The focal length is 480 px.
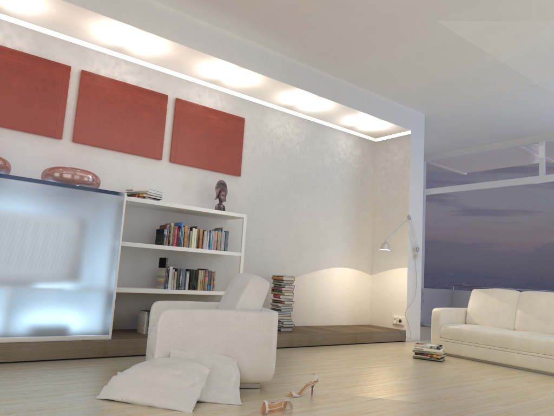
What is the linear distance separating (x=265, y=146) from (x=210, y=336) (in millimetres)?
3674

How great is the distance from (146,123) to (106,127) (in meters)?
0.47

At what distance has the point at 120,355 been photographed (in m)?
4.52

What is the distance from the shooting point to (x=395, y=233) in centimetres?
751

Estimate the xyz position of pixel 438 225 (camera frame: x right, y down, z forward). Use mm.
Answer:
(4496, 490, 13357)

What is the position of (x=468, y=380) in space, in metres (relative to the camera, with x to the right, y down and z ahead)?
(1.79, 1.60, 4.47)

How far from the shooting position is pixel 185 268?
5334 millimetres

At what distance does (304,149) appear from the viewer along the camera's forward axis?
7085 mm

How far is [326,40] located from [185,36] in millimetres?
1613

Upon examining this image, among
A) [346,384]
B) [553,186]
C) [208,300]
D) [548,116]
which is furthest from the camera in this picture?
[553,186]

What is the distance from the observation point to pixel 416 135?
763 centimetres

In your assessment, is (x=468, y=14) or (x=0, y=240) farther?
(x=468, y=14)

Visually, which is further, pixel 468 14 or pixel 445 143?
pixel 445 143

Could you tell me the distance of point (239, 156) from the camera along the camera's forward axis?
633 centimetres

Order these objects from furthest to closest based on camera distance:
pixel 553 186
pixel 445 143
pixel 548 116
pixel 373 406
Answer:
pixel 553 186, pixel 445 143, pixel 548 116, pixel 373 406

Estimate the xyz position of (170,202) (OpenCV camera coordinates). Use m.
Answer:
(-1.27, -0.06, 5.71)

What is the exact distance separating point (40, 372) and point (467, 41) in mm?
5324

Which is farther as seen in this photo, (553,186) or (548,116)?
(553,186)

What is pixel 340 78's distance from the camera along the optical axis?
6596mm

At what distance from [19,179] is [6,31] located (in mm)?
1699

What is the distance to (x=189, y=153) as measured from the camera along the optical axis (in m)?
5.87

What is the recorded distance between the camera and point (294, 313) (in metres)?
6.76

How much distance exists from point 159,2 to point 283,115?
2.44m
